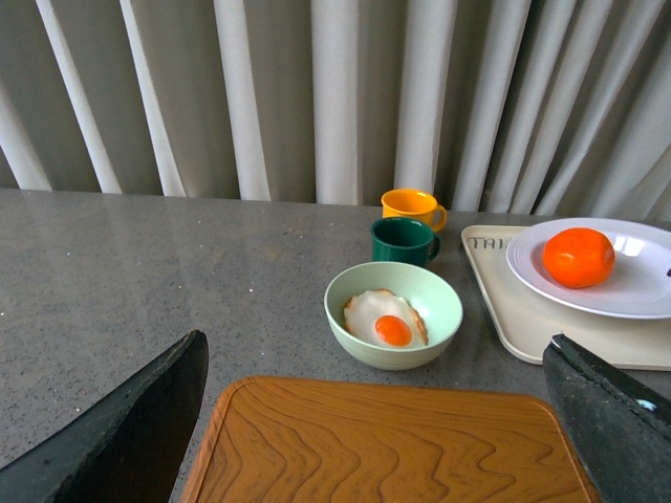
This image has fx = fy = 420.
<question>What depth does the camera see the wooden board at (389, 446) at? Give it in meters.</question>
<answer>0.316 meters</answer>
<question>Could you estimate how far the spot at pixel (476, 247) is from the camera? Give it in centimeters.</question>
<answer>59.1 centimeters</answer>
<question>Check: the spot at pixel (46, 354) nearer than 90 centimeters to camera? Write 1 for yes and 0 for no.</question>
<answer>1</answer>
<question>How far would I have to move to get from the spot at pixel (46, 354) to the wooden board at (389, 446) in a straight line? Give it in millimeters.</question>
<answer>340 millimeters</answer>
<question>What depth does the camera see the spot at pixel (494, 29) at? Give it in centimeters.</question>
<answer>53.1 centimeters</answer>
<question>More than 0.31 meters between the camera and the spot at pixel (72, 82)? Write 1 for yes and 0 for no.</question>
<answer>1</answer>
